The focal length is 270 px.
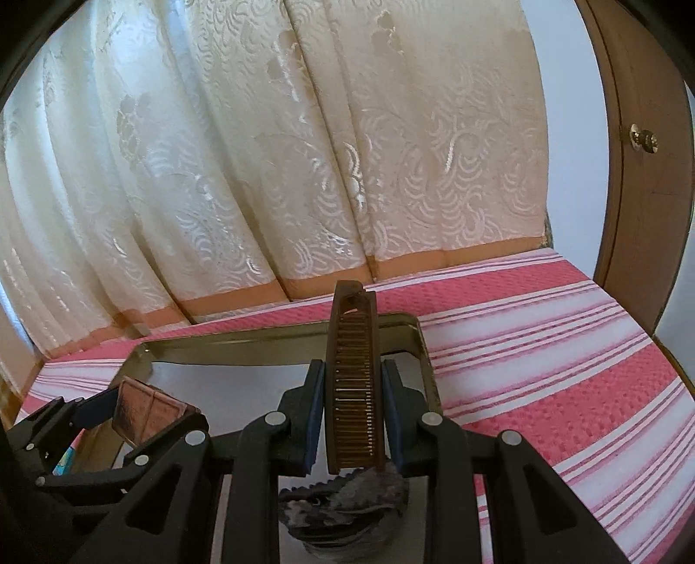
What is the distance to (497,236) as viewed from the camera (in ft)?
0.961

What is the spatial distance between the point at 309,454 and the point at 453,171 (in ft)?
0.884

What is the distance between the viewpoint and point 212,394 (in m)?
0.207

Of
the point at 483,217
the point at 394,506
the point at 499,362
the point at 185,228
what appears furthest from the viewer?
the point at 483,217

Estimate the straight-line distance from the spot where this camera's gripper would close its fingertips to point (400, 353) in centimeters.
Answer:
8.4

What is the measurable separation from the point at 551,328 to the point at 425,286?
0.146m

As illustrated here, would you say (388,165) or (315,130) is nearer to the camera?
(315,130)

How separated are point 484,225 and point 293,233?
0.724ft

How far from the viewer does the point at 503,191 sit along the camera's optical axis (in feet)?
0.823

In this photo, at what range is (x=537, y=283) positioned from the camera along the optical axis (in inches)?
9.91

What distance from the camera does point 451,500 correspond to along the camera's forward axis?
45mm

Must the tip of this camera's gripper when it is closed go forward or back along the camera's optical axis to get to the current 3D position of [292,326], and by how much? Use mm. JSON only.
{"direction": "forward", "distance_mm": 73}

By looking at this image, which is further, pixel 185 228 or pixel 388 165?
pixel 185 228

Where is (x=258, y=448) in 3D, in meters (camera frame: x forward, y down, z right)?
(0.063, 0.042, -0.026)

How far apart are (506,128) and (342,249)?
0.746 ft

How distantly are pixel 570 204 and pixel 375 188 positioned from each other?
14.49 inches

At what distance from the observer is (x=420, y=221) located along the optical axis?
0.268 meters

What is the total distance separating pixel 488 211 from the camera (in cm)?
26.9

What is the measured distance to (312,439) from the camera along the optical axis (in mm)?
77

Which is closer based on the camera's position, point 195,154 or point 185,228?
point 195,154

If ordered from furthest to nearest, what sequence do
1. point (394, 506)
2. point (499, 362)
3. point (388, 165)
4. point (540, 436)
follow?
point (388, 165) > point (499, 362) > point (540, 436) > point (394, 506)

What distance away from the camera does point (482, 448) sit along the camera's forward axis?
2.55 inches

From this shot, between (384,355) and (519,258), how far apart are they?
9.22 inches

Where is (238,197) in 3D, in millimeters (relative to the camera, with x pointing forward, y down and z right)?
(242, -104, -114)

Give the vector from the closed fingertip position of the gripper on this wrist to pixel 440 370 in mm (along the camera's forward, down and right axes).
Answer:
(69, 20, 70)

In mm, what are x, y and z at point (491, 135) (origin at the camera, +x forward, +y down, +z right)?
(207, -167, 144)

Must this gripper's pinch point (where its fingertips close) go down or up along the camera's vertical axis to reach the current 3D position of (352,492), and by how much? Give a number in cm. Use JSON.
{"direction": "down", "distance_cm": 5.7}
